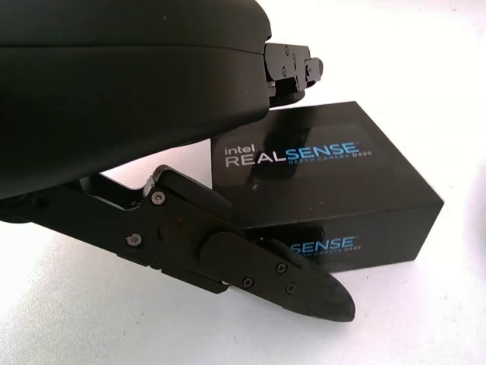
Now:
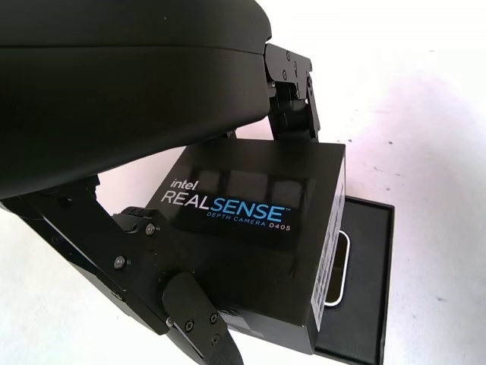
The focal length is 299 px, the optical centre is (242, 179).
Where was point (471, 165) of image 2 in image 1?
out of view
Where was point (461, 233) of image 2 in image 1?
out of view
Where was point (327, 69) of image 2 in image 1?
out of view
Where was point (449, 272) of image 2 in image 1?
out of view
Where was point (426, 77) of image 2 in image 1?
out of view
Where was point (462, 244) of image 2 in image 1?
out of view
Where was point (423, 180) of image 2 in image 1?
out of view
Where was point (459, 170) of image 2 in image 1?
out of view
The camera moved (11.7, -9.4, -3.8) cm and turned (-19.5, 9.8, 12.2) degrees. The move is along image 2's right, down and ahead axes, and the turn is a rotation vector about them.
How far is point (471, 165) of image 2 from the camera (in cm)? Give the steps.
In image 1: out of view, so can't triangulate
Depth ≈ 23.3 cm
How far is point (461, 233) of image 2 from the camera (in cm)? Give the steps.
In image 1: out of view, so can't triangulate
Depth ≈ 20.6 cm
